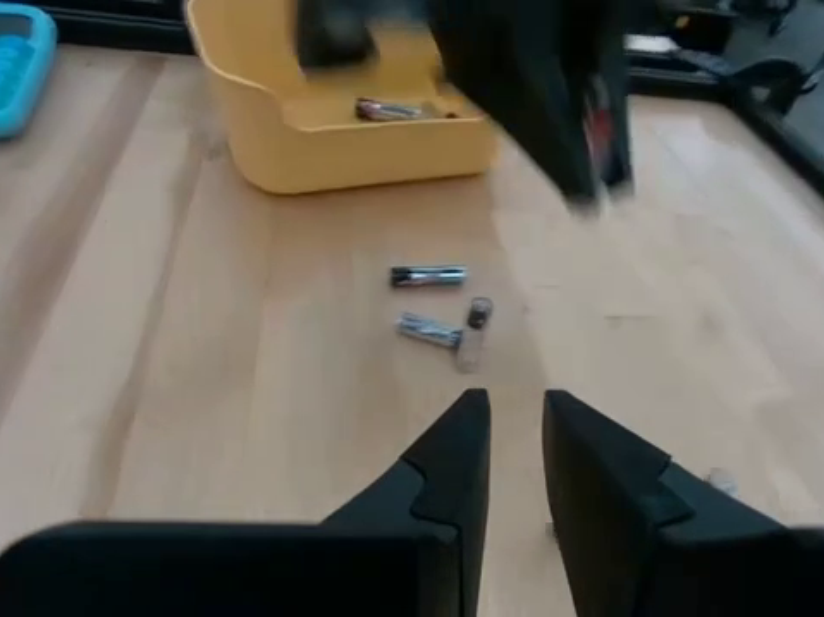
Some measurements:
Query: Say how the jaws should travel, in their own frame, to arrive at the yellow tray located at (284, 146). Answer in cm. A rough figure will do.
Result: left by 11 centimeters, up by 3 centimeters, forward by 23 centimeters
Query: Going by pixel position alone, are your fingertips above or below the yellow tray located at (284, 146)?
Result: below
